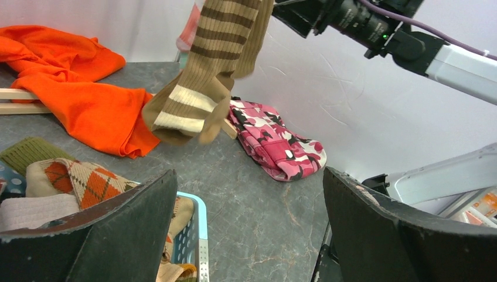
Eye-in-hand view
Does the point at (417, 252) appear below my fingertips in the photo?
Yes.
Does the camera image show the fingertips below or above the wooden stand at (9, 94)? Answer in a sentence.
The fingertips appear below the wooden stand at (9, 94) in the camera image.
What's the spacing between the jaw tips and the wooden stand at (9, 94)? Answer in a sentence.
The wooden stand at (9, 94) is located 44.6cm from the end effector's fingertips.
